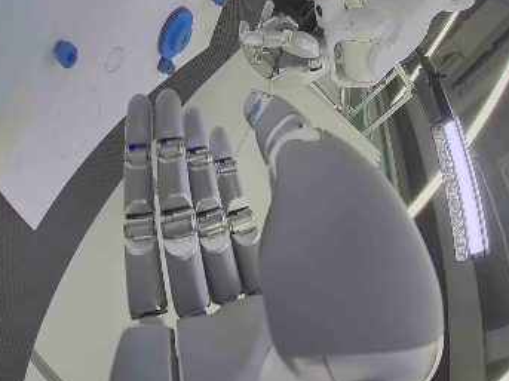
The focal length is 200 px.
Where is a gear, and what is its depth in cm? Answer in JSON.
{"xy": [177, 28], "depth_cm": 21.6}
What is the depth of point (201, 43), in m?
0.355
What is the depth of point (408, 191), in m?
2.241
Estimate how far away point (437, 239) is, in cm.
192.5
